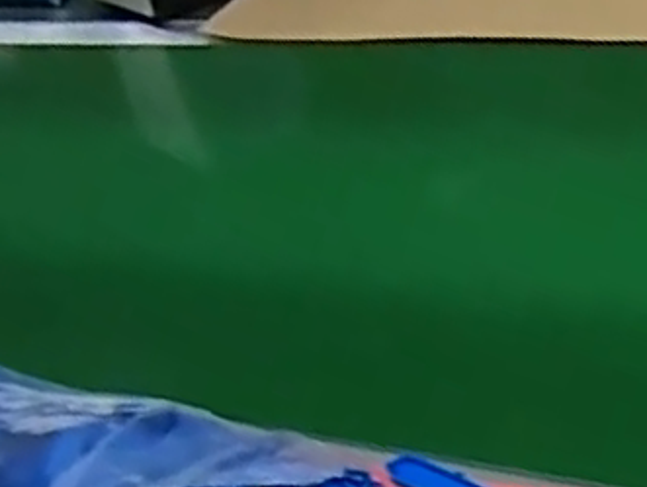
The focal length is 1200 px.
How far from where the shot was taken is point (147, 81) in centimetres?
113.6

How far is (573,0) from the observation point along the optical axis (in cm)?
97.2

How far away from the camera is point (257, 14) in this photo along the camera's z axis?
1.001m

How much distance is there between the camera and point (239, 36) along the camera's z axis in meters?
0.988

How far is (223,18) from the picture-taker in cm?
99.6

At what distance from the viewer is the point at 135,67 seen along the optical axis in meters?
1.123

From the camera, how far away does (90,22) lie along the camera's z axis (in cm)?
113.7

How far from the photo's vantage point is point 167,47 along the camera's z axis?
1.061 metres
